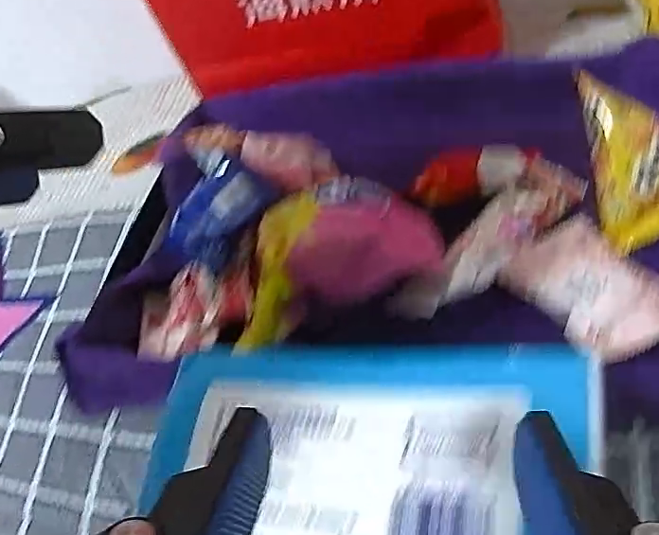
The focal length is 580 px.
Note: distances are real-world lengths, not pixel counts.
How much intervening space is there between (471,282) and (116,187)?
1.002 feet

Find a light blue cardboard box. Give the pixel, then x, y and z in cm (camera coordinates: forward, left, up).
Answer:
(379, 482), at (16.7, -1.4, -6.5)

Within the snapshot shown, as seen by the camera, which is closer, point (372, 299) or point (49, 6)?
point (372, 299)

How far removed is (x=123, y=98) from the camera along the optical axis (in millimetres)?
533

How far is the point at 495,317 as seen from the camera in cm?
24.5

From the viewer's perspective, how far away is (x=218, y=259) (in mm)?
287

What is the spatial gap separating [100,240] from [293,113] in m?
0.16

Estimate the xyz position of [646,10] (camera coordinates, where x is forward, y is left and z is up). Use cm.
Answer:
(33.0, -21.4, 18.0)

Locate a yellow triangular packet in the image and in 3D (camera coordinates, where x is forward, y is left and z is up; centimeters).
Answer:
[647, 166], at (23.3, -14.3, 4.7)

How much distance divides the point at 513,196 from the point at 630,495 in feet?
0.47

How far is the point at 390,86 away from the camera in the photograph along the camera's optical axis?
34.4 centimetres

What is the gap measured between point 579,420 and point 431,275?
8.7 centimetres

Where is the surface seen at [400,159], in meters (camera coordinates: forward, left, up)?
(0.335, -0.041, 0.063)

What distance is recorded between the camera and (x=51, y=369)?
0.33 m

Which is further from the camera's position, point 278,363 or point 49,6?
point 49,6

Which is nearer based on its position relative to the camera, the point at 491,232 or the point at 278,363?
the point at 278,363

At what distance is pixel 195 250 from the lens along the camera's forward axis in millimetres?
295

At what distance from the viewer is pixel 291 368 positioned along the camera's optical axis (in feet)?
0.67

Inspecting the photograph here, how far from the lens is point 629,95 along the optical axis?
0.945ft
